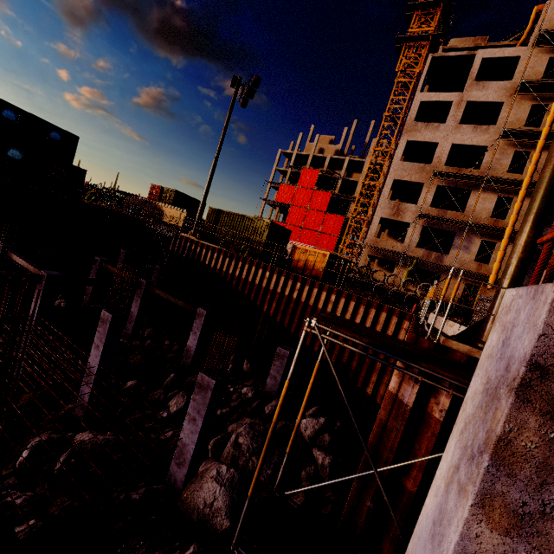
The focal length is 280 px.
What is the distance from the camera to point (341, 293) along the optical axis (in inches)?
546

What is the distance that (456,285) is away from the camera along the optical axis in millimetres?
5156

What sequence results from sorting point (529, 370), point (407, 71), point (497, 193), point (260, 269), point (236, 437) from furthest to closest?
point (407, 71)
point (497, 193)
point (260, 269)
point (236, 437)
point (529, 370)

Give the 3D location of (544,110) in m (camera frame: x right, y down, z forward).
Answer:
(23.79, -14.84, 24.67)

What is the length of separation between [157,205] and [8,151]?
21.2 m

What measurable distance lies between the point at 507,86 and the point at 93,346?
3625cm

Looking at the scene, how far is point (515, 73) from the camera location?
24.2 m

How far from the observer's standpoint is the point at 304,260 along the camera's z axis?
16828mm

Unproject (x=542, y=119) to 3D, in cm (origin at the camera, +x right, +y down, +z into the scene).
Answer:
(2460, -1465, 2569)

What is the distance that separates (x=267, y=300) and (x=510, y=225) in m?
20.3

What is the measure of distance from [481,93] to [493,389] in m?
34.5

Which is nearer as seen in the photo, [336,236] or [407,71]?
[407,71]

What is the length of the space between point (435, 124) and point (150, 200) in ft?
121

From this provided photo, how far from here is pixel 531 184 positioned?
73.3 ft

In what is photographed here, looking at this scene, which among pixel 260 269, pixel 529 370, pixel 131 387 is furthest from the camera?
pixel 260 269

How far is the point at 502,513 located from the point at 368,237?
1164 inches

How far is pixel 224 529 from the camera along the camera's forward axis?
715 cm

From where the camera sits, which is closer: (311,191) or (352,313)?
(352,313)

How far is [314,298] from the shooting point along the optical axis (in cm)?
1434

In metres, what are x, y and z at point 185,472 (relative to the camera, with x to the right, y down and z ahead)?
(-2.60, 5.55, 7.87)

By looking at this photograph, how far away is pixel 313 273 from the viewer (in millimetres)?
15820

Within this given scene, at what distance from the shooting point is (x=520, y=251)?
504 centimetres

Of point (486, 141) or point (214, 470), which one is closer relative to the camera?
point (214, 470)
